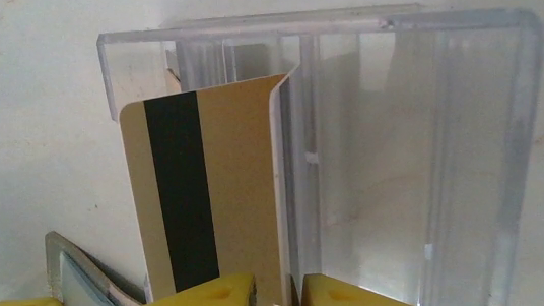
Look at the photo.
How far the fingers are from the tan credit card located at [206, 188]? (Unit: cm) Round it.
about 3 centimetres
